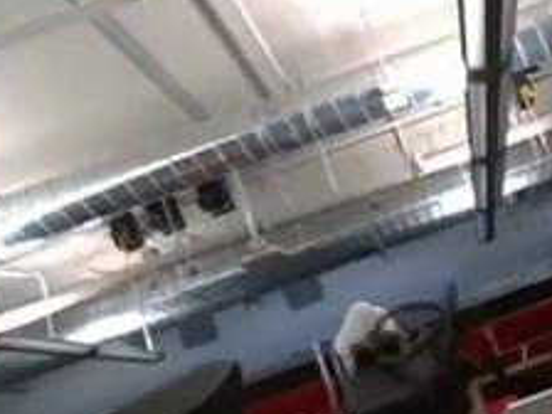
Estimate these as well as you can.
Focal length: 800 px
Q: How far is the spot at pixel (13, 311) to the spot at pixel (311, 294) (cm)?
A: about 173.4 centimeters
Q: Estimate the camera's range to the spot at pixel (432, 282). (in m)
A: about 4.870 meters
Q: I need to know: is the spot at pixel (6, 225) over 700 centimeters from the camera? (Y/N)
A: N
